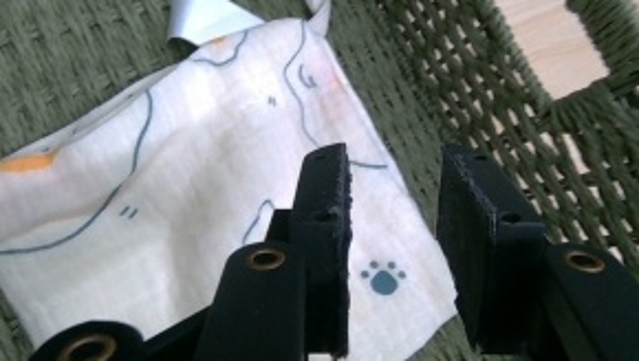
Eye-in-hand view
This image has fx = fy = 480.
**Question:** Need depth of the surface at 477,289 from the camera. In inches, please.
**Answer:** The surface at 477,289 sits about 3.2in away.

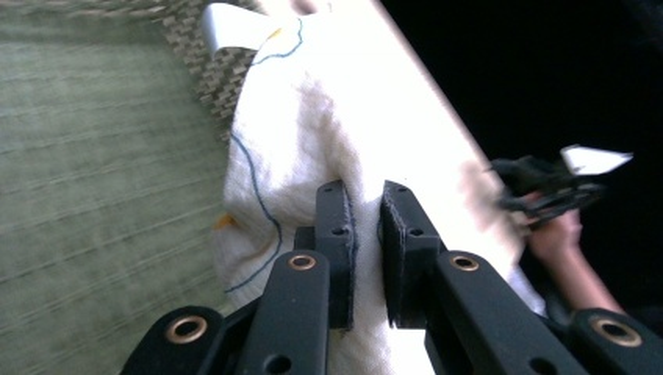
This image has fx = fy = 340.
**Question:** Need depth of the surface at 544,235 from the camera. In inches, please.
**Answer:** The surface at 544,235 sits about 22.2in away.

